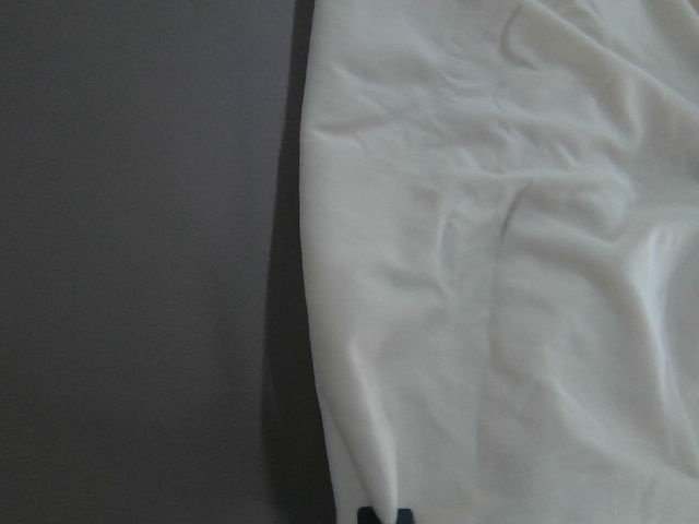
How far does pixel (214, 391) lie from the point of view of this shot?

15.4 centimetres.

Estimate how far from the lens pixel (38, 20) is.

15.0 centimetres.

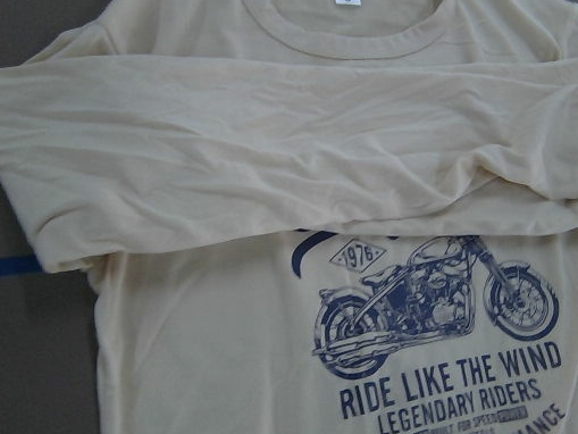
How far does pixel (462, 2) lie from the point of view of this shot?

40.8 centimetres.

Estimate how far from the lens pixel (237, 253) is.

32.4 centimetres.

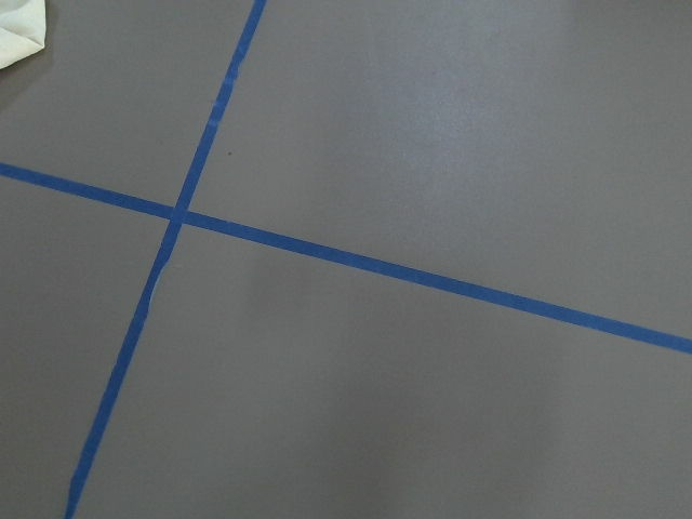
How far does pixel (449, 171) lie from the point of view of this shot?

37.8 centimetres.

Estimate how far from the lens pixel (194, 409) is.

33.7 centimetres.

